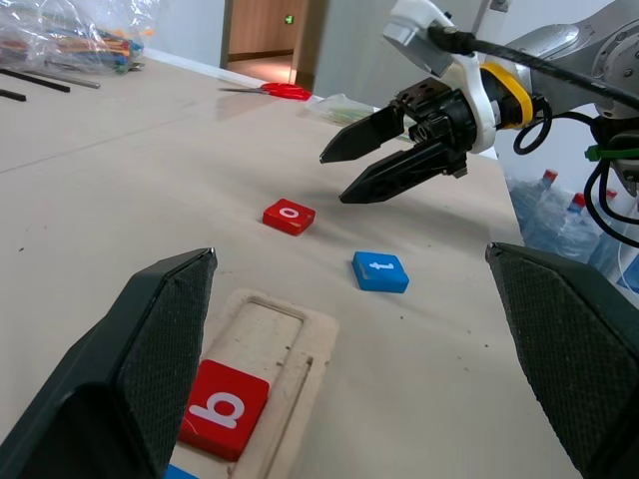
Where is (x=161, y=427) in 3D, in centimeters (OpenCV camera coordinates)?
(-2.8, 3.3, 6.8)

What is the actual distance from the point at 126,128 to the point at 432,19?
30.3 centimetres

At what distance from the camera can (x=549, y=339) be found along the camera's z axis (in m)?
0.076

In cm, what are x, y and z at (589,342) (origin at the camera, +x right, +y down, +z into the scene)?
(4.6, 1.8, 6.6)

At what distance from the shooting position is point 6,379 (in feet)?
0.482

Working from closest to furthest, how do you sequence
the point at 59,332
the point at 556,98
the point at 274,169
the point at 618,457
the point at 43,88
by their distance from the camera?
the point at 618,457 < the point at 59,332 < the point at 556,98 < the point at 274,169 < the point at 43,88

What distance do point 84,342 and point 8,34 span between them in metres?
0.548

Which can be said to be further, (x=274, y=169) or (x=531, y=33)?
(x=274, y=169)

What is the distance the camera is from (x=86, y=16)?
20.49 inches

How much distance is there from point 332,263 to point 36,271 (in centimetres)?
16.7

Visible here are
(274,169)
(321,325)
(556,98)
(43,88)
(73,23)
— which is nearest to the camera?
(321,325)

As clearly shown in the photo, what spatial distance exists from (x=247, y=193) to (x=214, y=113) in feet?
0.731

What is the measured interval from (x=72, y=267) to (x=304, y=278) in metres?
0.127

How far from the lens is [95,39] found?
521 millimetres

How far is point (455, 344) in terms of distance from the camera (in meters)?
0.220

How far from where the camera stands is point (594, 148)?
1.066ft

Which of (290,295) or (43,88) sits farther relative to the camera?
(43,88)

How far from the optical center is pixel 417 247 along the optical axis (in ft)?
1.011

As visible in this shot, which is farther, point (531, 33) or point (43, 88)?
point (43, 88)

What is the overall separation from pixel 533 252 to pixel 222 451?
0.121 m

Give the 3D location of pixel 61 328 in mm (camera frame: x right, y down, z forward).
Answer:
(-115, 40, 172)

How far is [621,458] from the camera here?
0.201 ft

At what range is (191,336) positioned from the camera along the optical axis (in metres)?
0.083
